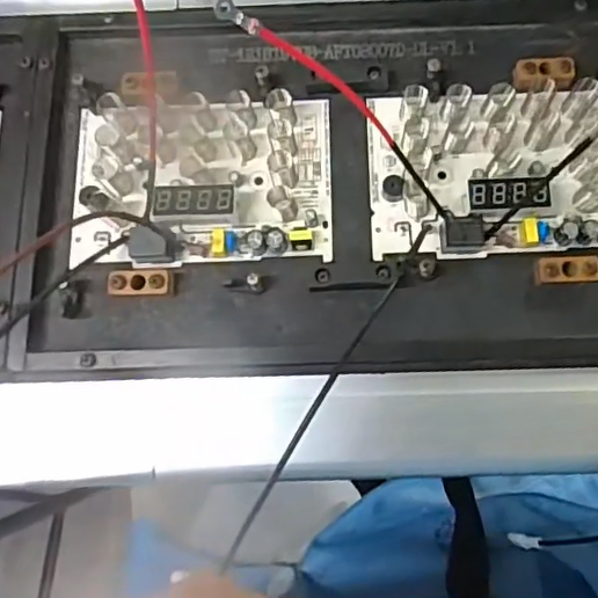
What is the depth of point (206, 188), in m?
0.330
